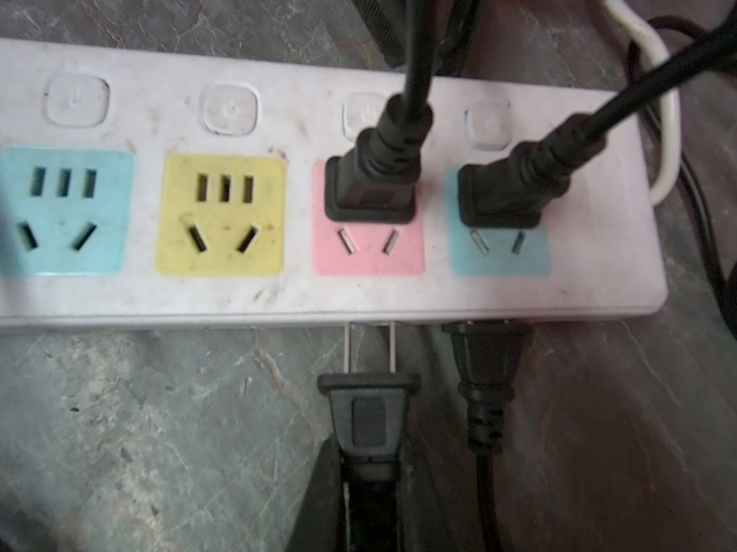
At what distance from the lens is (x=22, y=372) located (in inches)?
4.64

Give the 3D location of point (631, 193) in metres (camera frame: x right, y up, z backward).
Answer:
(0.092, 0.027, -0.123)

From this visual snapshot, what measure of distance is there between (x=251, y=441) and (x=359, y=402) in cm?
5.4

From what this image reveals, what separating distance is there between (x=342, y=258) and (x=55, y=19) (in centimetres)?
14.7

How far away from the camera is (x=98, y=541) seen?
114 millimetres

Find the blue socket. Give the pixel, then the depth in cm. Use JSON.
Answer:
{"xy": [502, 255], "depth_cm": 11.1}

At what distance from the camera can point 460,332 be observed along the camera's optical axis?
111mm

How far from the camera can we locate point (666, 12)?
0.177 m

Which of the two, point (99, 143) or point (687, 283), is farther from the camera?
point (687, 283)

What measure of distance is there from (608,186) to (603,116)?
6.3 centimetres

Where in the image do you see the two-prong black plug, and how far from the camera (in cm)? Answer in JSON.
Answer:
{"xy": [369, 417], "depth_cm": 9.0}

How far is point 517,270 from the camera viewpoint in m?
0.111

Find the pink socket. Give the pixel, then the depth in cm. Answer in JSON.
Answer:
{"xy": [369, 255], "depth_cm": 10.4}

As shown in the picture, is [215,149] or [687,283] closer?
[215,149]

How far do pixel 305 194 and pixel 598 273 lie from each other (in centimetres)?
9.7

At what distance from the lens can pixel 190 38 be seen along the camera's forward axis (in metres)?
0.143

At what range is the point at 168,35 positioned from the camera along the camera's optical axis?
14.2 cm

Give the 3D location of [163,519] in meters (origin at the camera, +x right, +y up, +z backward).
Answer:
(-0.064, -0.071, -0.117)

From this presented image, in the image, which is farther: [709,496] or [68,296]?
[709,496]

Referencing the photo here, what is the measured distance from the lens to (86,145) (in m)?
0.100
